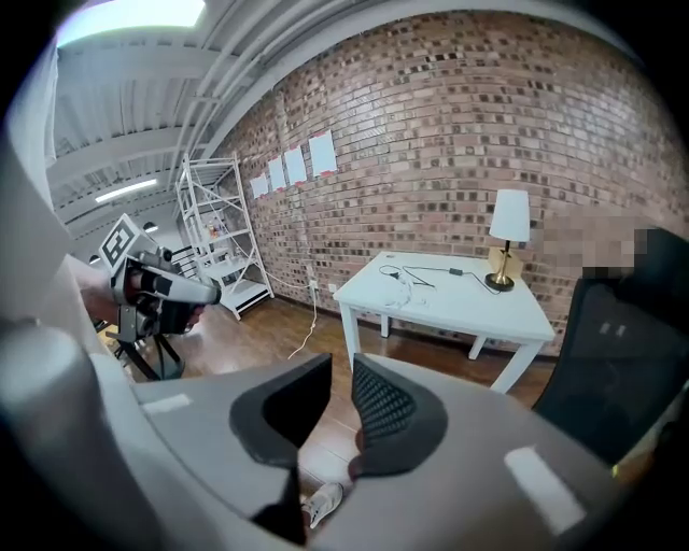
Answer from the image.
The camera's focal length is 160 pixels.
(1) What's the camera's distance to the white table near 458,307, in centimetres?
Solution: Around 47.7 centimetres.
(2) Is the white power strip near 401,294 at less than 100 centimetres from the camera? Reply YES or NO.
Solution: YES.
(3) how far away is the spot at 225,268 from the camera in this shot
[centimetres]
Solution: Around 179.2 centimetres.
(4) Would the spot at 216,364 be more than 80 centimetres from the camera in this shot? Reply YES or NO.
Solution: YES.
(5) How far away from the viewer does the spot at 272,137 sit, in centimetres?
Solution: Around 116.4 centimetres.
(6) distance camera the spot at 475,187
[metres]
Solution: Around 0.656 metres.
